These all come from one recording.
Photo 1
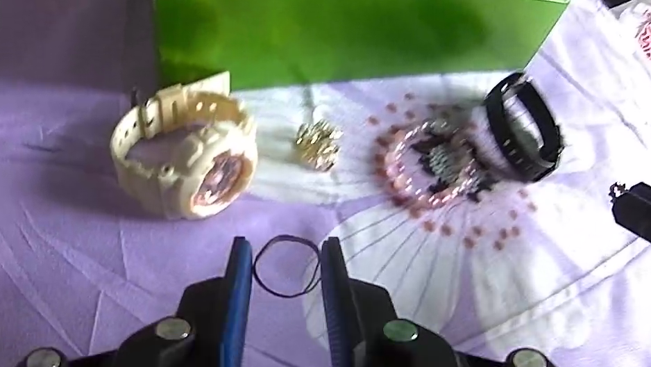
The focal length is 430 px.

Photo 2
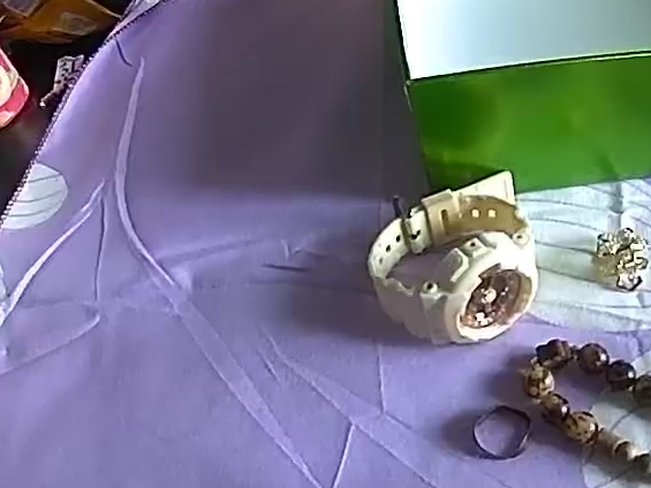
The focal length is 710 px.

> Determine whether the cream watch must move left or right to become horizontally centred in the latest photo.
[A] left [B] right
[A]
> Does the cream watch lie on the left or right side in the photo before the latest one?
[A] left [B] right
[A]
